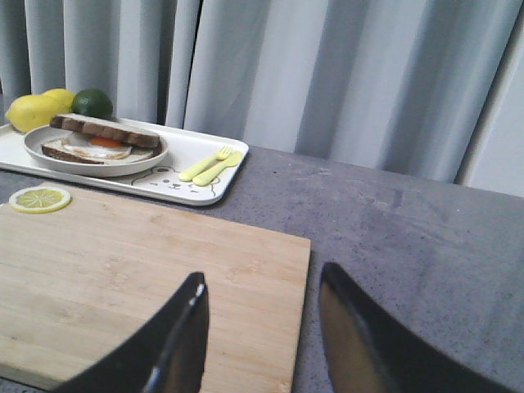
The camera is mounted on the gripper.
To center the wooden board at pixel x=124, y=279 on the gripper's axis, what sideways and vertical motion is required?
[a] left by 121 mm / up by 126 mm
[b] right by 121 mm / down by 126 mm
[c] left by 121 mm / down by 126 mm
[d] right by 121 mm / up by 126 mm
[c]
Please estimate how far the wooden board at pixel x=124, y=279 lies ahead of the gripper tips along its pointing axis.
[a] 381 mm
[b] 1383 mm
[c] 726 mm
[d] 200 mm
[d]
